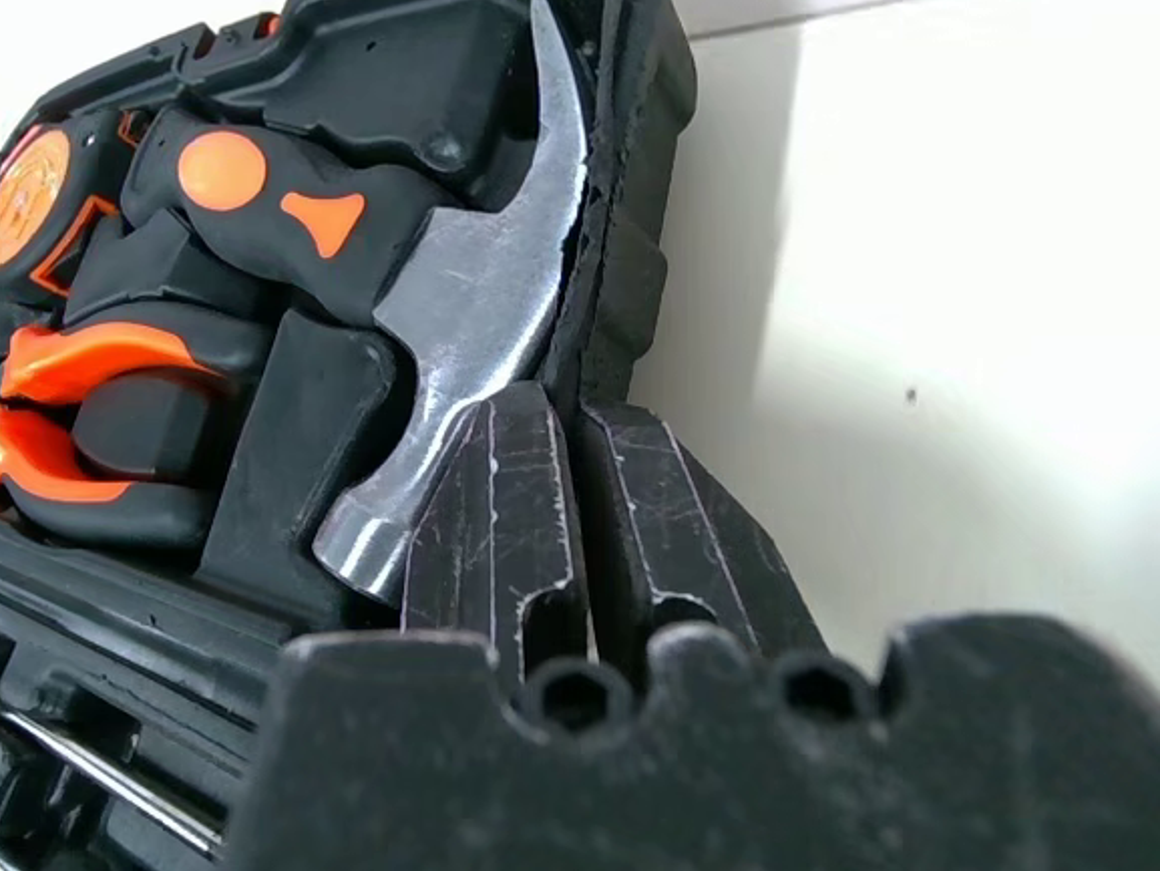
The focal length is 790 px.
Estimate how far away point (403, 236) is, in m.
0.135
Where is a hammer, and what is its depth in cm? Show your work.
Pixel: (459, 322)
Opposite edges: (331, 572), (576, 94)
Span in the image = sqrt((576 - 331)**2 + (572 - 94)**2) = 537 px
Physical span ~ 8.2 cm
Distance = focal length * physical span / span in the image = 790 * 8.2 / 537 = 12.1 cm
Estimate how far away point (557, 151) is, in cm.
12.0
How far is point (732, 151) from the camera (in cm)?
15.3
